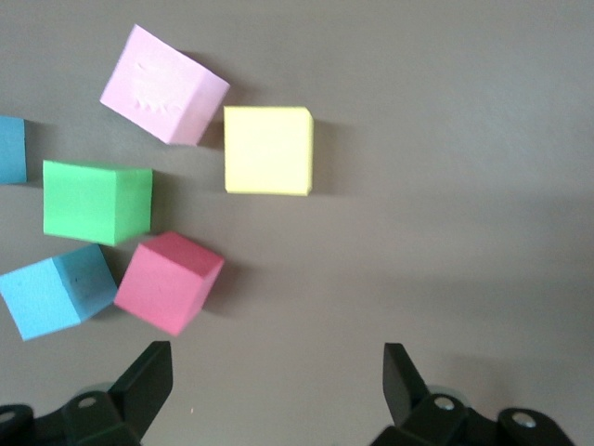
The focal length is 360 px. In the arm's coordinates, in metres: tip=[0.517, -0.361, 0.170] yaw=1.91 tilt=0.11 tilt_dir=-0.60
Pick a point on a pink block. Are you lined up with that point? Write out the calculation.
Pink block: at (158, 87)
Going straight down, the gripper lands at: (305, 264)
Gap right in the picture: about -0.102 m
Gap up in the picture: about 0.149 m
Picture right, in the arm's axes = (cos(yaw), sin(yaw)) = (cos(1.91), sin(1.91)) = (-0.333, 0.943)
Picture up, in the arm's axes = (-sin(yaw), cos(yaw)) = (-0.943, -0.333)
Move = gap right * picture right + gap up * picture up = -0.102 * (-0.333, 0.943) + 0.149 * (-0.943, -0.333) = (-0.107, -0.146) m
Goal = tip + move = (0.517, -0.361) + (-0.107, -0.146) = (0.410, -0.507) m
Length of the move = sqrt((-0.107)^2 + (-0.146)^2) = 0.181 m
Lined up (within 0.02 m)? 0.181 >= 0.02, so no
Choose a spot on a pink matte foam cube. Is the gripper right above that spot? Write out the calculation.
Pink matte foam cube: at (172, 273)
Going straight down, the gripper lands at: (305, 264)
Gap right in the picture: about -0.104 m
Gap up in the picture: about 0.006 m, ignoring height (the point only appears below the landing spot because of the viewpoint)
Picture right, in the arm's axes = (cos(yaw), sin(yaw)) = (cos(1.91), sin(1.91)) = (-0.333, 0.943)
Picture up, in the arm's axes = (-sin(yaw), cos(yaw)) = (-0.943, -0.333)
Move = gap right * picture right + gap up * picture up = -0.104 * (-0.333, 0.943) + 0.006 * (-0.943, -0.333) = (0.029, -0.100) m
Goal = tip + move = (0.517, -0.361) + (0.029, -0.100) = (0.546, -0.461) m
Length of the move = sqrt(0.029^2 + (-0.100)^2) = 0.104 m
Lined up (within 0.02 m)? 0.104 >= 0.02, so no
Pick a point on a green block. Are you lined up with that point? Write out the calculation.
Green block: at (96, 202)
Going straight down, the gripper lands at: (305, 264)
Gap right in the picture: about -0.162 m
Gap up in the picture: about 0.064 m
Picture right, in the arm's axes = (cos(yaw), sin(yaw)) = (cos(1.91), sin(1.91)) = (-0.333, 0.943)
Picture up, in the arm's axes = (-sin(yaw), cos(yaw)) = (-0.943, -0.333)
Move = gap right * picture right + gap up * picture up = -0.162 * (-0.333, 0.943) + 0.064 * (-0.943, -0.333) = (-0.006, -0.174) m
Goal = tip + move = (0.517, -0.361) + (-0.006, -0.174) = (0.511, -0.535) m
Length of the move = sqrt((-0.006)^2 + (-0.174)^2) = 0.174 m
Lined up (within 0.02 m)? 0.174 >= 0.02, so no
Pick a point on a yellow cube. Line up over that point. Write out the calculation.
Yellow cube: at (269, 139)
Going straight down, the gripper lands at: (305, 264)
Gap right in the picture: about -0.020 m
Gap up in the picture: about 0.109 m
Picture right, in the arm's axes = (cos(yaw), sin(yaw)) = (cos(1.91), sin(1.91)) = (-0.333, 0.943)
Picture up, in the arm's axes = (-sin(yaw), cos(yaw)) = (-0.943, -0.333)
Move = gap right * picture right + gap up * picture up = -0.020 * (-0.333, 0.943) + 0.109 * (-0.943, -0.333) = (-0.096, -0.055) m
Goal = tip + move = (0.517, -0.361) + (-0.096, -0.055) = (0.421, -0.416) m
Length of the move = sqrt((-0.096)^2 + (-0.055)^2) = 0.111 m
Lined up before the move (within 0.02 m)? 0.111 >= 0.02, so no
